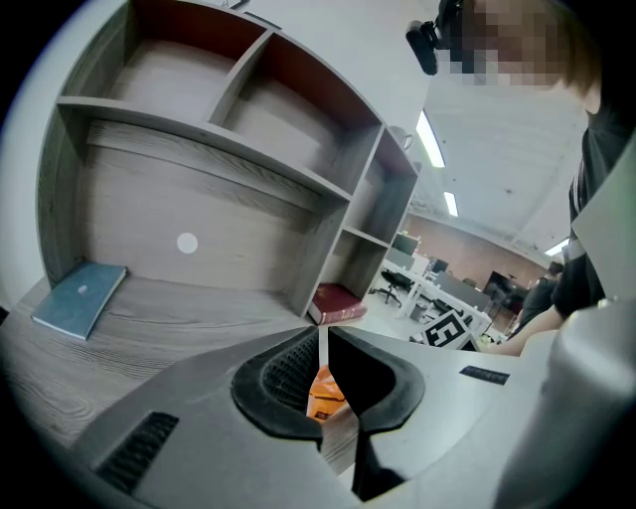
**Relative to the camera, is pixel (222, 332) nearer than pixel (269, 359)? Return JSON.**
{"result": false}

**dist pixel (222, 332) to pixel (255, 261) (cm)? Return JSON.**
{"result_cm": 20.1}

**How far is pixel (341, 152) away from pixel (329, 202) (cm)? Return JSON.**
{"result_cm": 15.5}

